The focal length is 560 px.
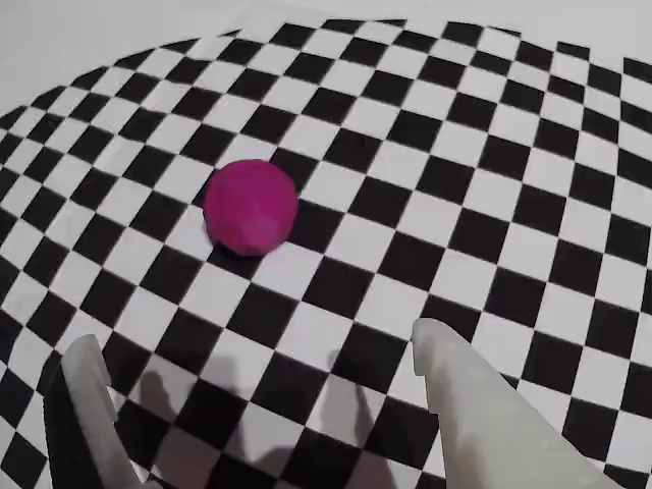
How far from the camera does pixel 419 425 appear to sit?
170mm

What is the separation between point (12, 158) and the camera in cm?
23.5

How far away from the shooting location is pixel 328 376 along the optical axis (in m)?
0.180

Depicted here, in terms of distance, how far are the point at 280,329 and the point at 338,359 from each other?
0.075 feet

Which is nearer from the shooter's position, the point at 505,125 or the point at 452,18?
the point at 505,125

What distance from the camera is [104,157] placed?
0.760 feet

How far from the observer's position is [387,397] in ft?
0.576

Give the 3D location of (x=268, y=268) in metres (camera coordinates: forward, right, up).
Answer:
(0.202, -0.036, -0.010)

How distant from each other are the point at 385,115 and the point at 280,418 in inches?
5.38

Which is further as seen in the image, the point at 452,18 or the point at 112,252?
the point at 452,18

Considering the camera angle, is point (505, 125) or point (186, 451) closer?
point (186, 451)

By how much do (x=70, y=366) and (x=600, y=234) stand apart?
0.191 metres

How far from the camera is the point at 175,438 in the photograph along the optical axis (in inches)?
6.56

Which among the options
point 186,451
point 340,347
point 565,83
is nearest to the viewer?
point 186,451

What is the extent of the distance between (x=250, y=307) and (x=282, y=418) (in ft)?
0.140

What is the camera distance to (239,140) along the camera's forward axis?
235mm

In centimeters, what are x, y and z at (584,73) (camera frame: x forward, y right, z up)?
(25.9, 11.3, 8.7)

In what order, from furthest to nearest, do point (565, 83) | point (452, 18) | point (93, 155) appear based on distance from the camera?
point (452, 18) → point (565, 83) → point (93, 155)

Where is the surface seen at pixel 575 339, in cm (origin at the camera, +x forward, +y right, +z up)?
(18.4, 7.4, -3.5)

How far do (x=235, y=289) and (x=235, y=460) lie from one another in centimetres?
6.3

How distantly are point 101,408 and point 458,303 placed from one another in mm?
133

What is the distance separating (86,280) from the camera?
0.198m

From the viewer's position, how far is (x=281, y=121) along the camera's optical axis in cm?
24.0
